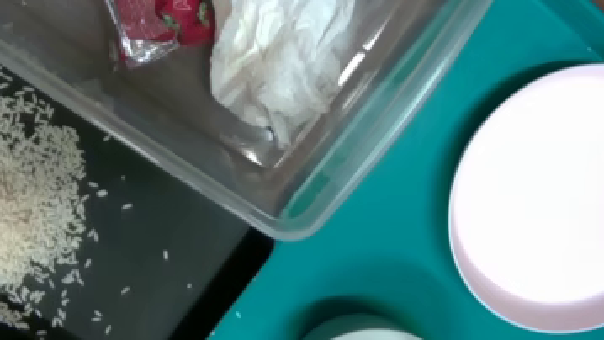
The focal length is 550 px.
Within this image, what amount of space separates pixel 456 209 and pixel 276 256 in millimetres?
129

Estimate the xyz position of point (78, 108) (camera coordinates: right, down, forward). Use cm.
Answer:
(-10.3, -2.8, 24.4)

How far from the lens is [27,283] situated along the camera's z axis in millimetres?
357

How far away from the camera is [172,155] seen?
266 mm

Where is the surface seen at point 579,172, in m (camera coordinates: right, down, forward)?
(0.193, 0.002, 0.397)

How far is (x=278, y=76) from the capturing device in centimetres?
31.7

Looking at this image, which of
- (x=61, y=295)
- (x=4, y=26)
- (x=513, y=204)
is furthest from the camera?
(x=513, y=204)

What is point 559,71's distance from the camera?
0.366 metres

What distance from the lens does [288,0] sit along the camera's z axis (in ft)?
0.985

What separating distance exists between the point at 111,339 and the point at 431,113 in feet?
0.891

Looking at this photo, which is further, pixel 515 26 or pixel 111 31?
pixel 515 26

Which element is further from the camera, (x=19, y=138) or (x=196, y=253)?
(x=196, y=253)

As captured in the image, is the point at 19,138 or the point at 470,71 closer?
the point at 19,138

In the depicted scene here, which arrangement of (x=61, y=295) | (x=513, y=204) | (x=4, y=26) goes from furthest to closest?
(x=513, y=204) > (x=61, y=295) > (x=4, y=26)

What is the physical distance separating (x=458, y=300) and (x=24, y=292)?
308mm

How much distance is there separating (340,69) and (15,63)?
18.9 cm

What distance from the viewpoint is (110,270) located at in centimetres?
36.4

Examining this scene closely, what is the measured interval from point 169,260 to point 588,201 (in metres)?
0.298

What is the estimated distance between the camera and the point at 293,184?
1.181 ft

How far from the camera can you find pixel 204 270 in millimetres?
375

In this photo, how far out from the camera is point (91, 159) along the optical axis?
346 mm

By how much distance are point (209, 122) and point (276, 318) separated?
0.489 feet

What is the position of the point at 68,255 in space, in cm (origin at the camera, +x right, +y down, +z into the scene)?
(-15.9, 5.8, 35.7)
